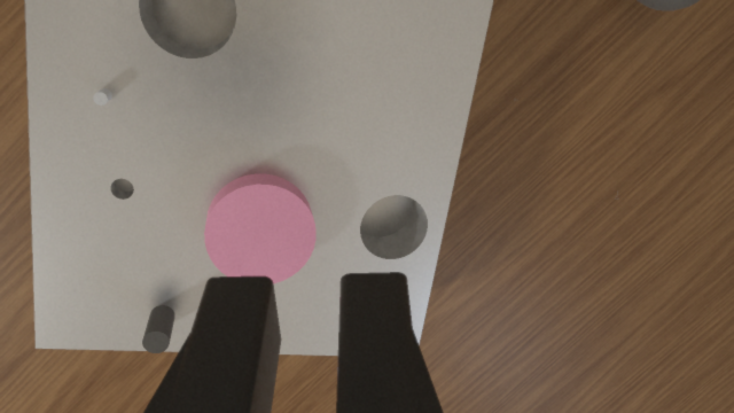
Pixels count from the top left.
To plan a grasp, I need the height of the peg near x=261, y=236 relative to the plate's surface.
About 14 millimeters.

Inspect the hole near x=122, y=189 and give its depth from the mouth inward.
About 9 millimeters.

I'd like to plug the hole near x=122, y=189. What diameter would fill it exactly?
About 9 millimeters.

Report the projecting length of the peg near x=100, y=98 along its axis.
About 8 millimeters.

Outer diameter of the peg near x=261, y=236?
About 44 millimeters.

